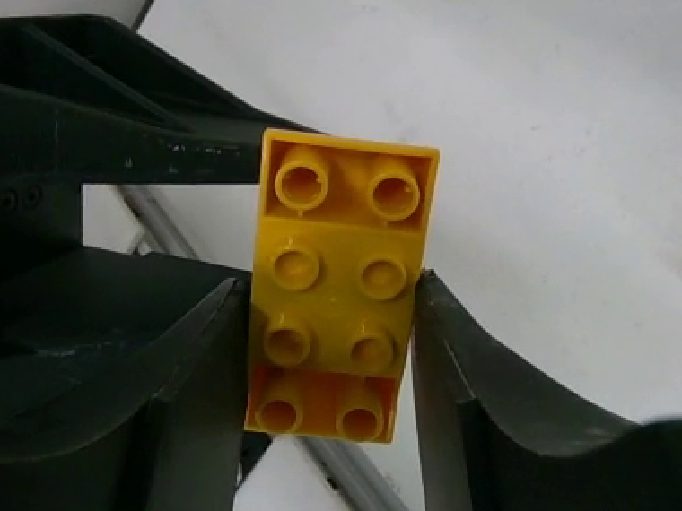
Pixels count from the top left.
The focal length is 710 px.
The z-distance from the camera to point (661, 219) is 339 mm.
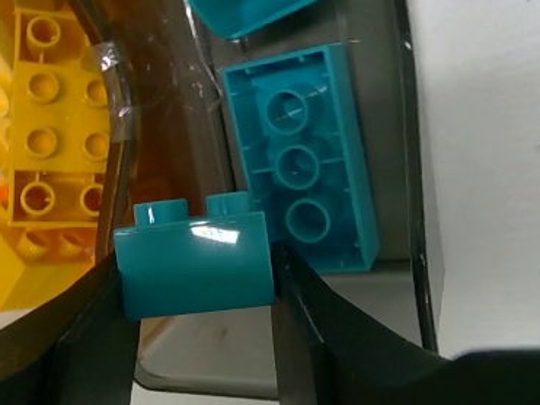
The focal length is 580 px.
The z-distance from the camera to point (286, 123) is 166 mm.
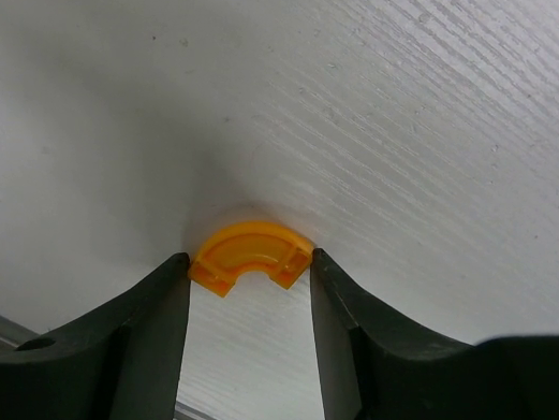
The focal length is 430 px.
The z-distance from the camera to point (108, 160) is 136 mm.
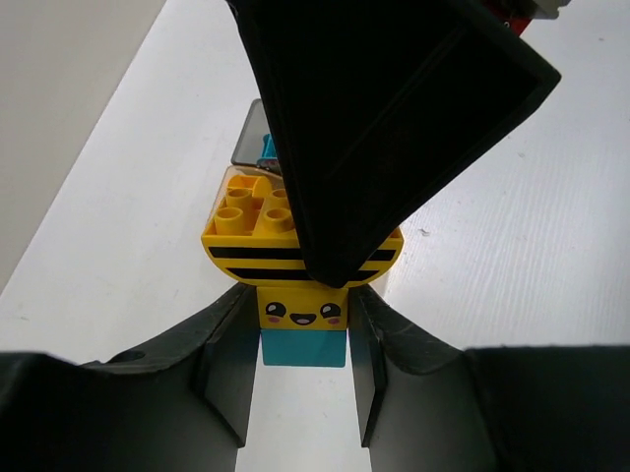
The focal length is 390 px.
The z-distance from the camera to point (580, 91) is 372 mm.
